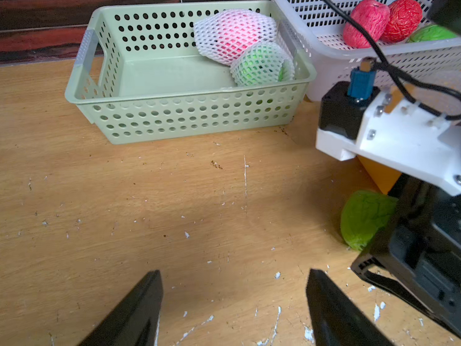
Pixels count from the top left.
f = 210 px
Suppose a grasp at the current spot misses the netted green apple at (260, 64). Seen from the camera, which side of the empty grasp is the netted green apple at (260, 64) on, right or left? right
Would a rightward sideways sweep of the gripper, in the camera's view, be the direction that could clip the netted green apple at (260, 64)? yes
